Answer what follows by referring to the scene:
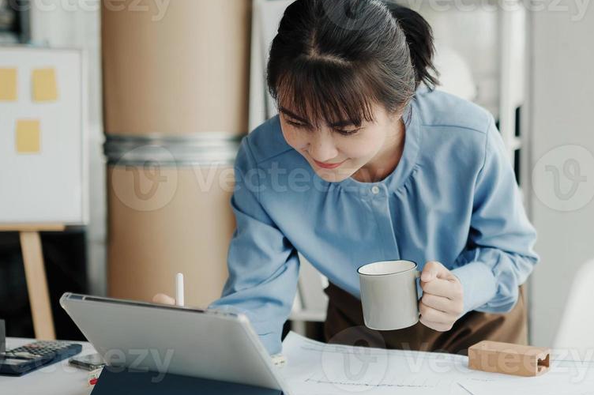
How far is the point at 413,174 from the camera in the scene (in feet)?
4.98

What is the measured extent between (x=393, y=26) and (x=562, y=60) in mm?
1433

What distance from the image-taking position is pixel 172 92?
9.44 ft

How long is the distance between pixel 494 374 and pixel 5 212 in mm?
1816

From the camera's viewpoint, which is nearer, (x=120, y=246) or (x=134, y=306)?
(x=134, y=306)

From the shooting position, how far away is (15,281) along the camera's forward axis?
3.97m

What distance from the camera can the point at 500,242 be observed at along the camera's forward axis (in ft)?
5.02

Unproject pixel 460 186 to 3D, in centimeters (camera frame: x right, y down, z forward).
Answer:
(30, -2, 153)

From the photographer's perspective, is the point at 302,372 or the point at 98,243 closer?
the point at 302,372

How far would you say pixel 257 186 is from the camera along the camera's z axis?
1.51m

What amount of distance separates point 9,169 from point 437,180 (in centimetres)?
157

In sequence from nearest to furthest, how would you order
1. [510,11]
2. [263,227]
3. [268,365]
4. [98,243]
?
[268,365], [263,227], [510,11], [98,243]

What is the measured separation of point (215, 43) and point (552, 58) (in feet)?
3.62

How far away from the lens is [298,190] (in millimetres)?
1516

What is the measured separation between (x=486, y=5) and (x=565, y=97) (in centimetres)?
39

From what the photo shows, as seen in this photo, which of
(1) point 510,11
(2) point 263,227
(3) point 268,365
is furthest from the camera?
(1) point 510,11

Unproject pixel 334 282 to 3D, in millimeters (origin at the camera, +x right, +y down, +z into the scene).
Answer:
(73, 163, 1641)

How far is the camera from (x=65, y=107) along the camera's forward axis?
8.76 ft

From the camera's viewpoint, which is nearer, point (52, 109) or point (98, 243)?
point (52, 109)

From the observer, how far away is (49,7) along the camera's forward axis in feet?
13.3

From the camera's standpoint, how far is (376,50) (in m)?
1.28

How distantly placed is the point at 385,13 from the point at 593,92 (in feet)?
4.76

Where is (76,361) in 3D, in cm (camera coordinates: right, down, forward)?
(-35, 26, 142)
